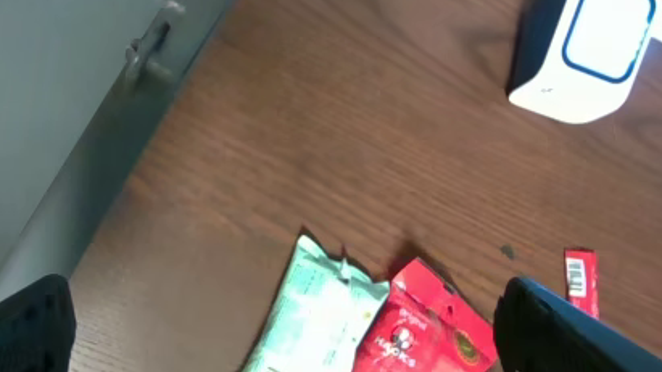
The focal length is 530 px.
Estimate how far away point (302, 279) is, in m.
0.404
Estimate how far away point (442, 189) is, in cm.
46.6
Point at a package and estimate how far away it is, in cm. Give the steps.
Location: (329, 300)
Edge pixels: (267, 319), (353, 360)
Size in pixels = √((353 - 267)² + (360 - 319)²) = 95 px
Actual size ≈ 7.0 cm
Distance from the camera = focal length · actual size / size in pixels = 530 · 7.0 / 95 = 39.1 cm
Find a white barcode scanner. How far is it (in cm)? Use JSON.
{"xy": [583, 42], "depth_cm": 44.5}
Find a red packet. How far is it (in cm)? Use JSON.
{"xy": [579, 258], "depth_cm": 48.4}
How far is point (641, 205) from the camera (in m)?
0.514
